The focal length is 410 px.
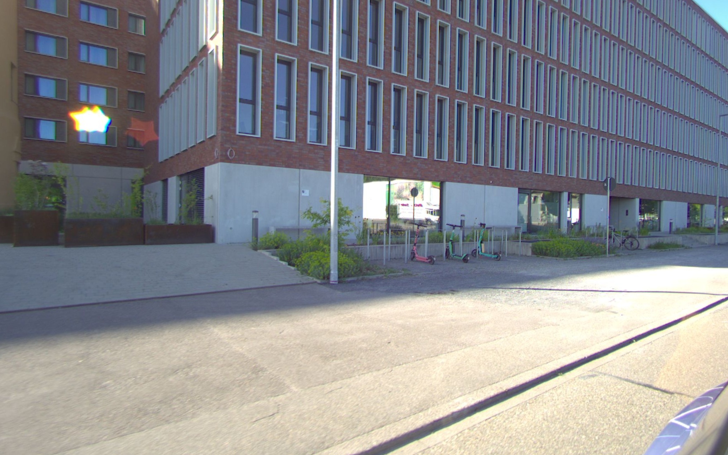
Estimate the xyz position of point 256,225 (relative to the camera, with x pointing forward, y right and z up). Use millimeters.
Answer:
(14217, -3735, 83)

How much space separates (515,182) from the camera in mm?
22967

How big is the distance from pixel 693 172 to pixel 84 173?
52520 millimetres

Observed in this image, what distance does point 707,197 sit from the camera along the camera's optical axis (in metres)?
41.5

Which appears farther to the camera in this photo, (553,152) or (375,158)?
(553,152)

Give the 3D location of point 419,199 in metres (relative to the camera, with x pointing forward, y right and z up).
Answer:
(21.54, 2.87, 1.41)

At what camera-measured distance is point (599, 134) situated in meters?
28.4

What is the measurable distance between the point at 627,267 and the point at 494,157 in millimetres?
10647

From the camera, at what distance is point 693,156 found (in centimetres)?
3904

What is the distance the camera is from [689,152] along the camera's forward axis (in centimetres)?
3852

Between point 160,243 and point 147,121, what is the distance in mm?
16555

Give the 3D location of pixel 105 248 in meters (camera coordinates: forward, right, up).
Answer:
(11.11, -7.07, -0.57)

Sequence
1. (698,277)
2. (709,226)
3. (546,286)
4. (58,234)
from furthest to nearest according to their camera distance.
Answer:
(709,226) > (58,234) > (698,277) > (546,286)

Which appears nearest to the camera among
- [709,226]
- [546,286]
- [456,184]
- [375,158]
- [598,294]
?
[598,294]

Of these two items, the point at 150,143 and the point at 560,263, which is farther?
the point at 150,143

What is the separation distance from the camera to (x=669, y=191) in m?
35.7

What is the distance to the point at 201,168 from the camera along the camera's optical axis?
51.4ft

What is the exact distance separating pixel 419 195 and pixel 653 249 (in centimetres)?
1179

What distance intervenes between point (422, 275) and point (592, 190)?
907 inches

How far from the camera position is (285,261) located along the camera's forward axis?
10070 millimetres

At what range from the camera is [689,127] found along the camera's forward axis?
38.1 meters

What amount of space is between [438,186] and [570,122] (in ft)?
39.1
